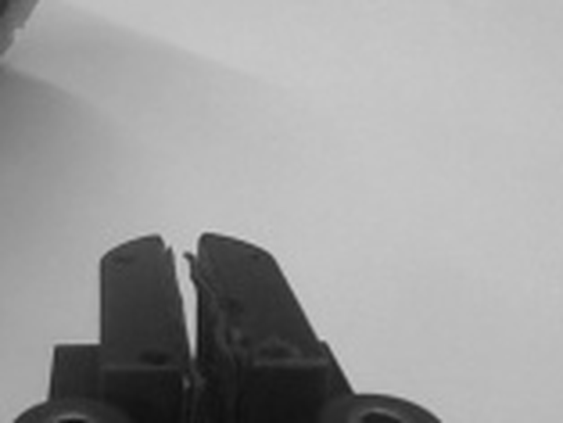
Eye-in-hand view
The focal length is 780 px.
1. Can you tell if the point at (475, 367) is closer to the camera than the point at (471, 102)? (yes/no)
yes
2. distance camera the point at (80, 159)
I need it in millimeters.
269
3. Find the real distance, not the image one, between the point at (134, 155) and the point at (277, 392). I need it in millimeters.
207
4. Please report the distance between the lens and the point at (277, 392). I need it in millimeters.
78
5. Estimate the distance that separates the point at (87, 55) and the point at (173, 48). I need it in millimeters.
36
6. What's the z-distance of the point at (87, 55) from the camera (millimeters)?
314
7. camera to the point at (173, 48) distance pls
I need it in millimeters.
327
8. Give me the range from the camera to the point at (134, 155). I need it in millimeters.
275
